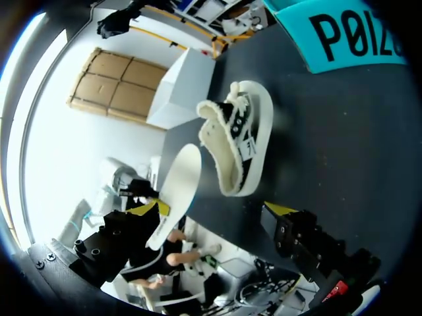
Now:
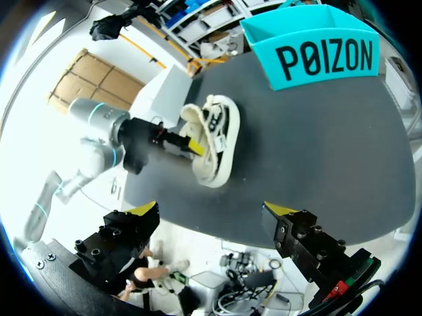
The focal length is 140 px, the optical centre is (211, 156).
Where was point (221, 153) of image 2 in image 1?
[249, 161]
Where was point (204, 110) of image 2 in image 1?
[225, 106]
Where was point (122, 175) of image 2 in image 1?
[156, 162]
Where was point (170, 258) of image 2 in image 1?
[203, 241]
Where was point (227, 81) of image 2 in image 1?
[254, 61]
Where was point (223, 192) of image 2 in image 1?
[252, 202]
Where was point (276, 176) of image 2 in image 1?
[313, 196]
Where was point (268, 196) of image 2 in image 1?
hidden
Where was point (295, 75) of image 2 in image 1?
[338, 54]
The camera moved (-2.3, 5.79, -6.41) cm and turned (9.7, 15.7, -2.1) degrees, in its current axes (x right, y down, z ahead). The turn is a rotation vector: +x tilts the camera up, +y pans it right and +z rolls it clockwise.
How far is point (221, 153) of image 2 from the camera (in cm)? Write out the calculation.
Same point in image 1: (249, 161)
Lens distortion: small
Corrected for the turn = (249, 161) rotated by (-9.7, -15.7, 2.1) degrees = (209, 185)
Disparity in y = 185 - 153 = 32 px
Pixels from centre = 185 - 156 = 29 px
Depth = (focal length * move down - pixels from centre * move ahead) / disparity = (140 * 5.79 - 29 * (-6.41)) / 32 = (810.6 - (-185.89)) / 32 = 996.49 / 32 = 31.1 cm
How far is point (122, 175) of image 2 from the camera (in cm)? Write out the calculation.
Same point in image 1: (156, 162)
Lens distortion: too large to triangulate
Depth by eye ≈ 115.5 cm
